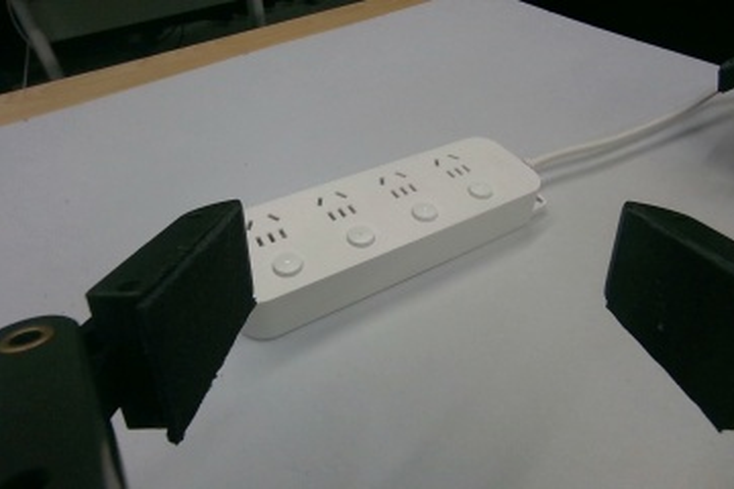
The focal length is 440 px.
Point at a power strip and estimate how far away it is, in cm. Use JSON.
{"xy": [357, 233], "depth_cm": 23.8}
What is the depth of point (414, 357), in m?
0.223
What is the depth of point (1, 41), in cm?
156.1
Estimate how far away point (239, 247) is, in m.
0.094
